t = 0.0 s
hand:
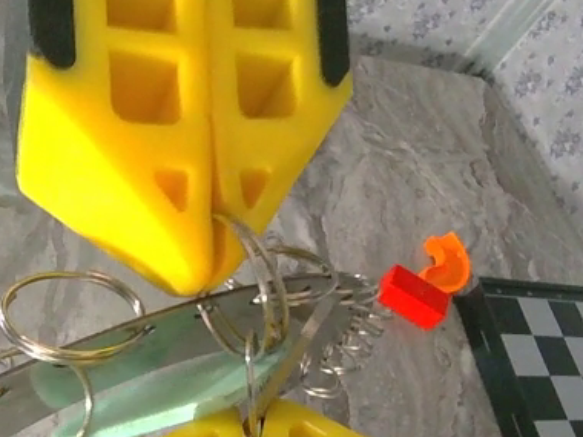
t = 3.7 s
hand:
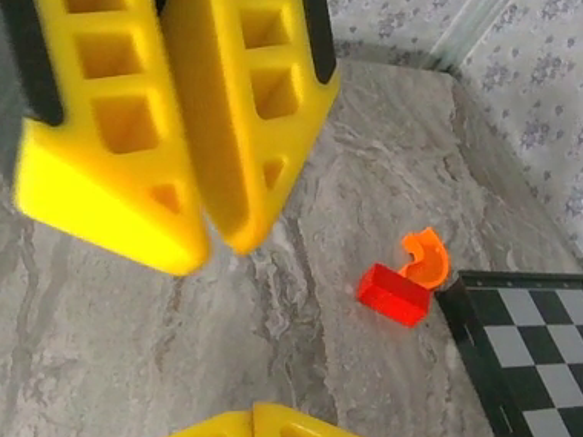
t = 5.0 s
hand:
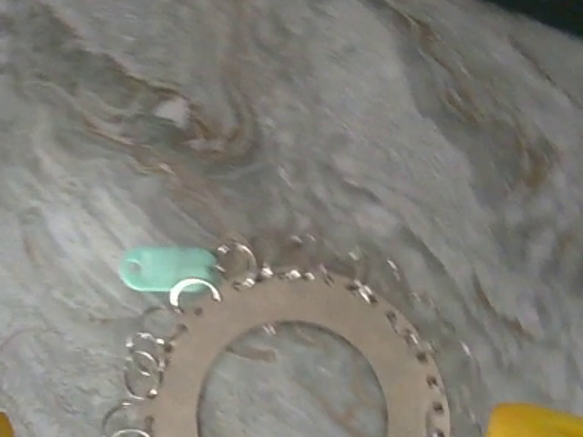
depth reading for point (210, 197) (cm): 32.2
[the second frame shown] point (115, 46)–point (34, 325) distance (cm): 37.5
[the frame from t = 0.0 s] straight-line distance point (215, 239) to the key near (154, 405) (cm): 3.6
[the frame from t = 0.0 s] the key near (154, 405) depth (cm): 10.3
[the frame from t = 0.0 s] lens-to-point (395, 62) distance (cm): 84.6
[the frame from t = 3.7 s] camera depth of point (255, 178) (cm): 11.2
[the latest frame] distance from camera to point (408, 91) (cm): 33.9
